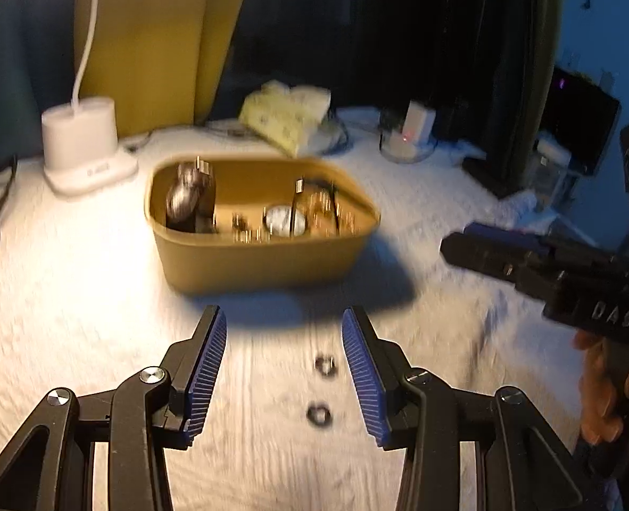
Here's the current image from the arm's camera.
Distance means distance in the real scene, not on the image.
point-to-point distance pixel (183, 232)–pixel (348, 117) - 51.2 centimeters.
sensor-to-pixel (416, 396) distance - 7.5 centimeters.
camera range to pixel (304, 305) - 23.0 centimeters.
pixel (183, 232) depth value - 19.5 centimeters.
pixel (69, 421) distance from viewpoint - 5.4 centimeters.
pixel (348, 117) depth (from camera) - 60.8 centimeters.
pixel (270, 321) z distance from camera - 21.2 centimeters.
